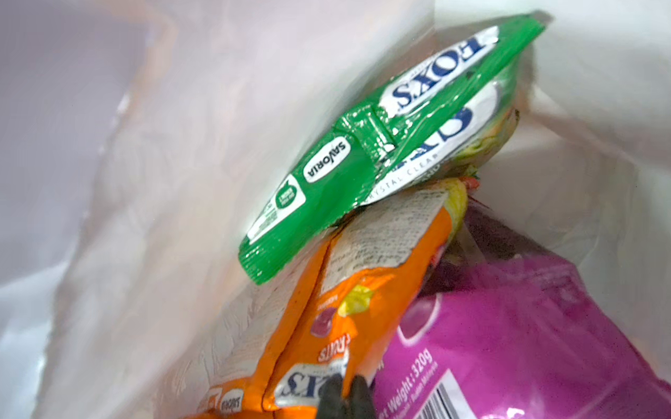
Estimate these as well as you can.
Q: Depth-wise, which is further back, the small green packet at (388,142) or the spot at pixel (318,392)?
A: the small green packet at (388,142)
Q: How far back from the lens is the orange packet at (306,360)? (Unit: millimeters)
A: 125 millimeters
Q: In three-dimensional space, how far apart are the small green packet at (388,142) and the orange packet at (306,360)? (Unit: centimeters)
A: 8.3 centimeters
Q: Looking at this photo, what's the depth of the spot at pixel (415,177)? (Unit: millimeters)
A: 152 millimeters
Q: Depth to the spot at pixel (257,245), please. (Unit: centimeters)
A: 16.6 centimeters
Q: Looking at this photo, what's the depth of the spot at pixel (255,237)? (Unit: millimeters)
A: 168 millimeters
